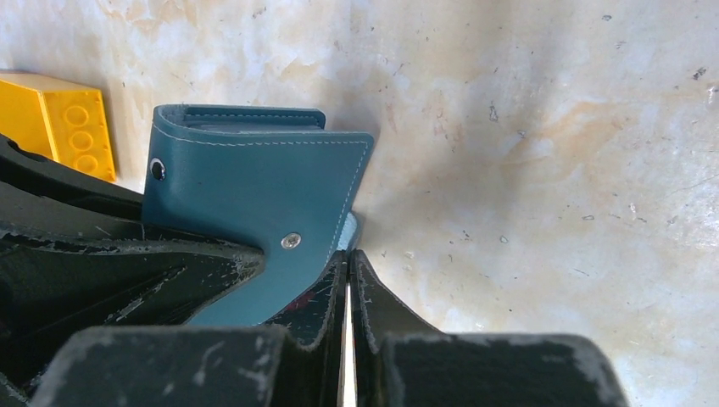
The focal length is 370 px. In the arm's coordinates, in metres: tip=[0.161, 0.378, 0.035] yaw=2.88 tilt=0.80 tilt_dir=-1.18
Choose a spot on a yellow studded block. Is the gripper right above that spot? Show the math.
Yellow studded block: pixel (64, 119)
Where the gripper would land: (376, 240)
Gap right in the image ≈ -0.204 m
Gap up in the image ≈ 0.050 m
Image right, in the arm's axes = (cos(yaw), sin(yaw)) = (cos(2.88), sin(2.88)) = (-0.966, 0.259)
Image up, in the arm's axes = (-sin(yaw), cos(yaw)) = (-0.259, -0.966)
Move = gap right × image right + gap up × image up = -0.204 × (-0.966, 0.259) + 0.050 × (-0.259, -0.966) = (0.184, -0.101) m
Target = tip + move = (0.161, 0.378) + (0.184, -0.101) = (0.345, 0.277) m
Length of the move = √(0.184² + (-0.101)²) = 0.210 m
Lined up (within 0.02 m)? 0.210 ≥ 0.02, so no
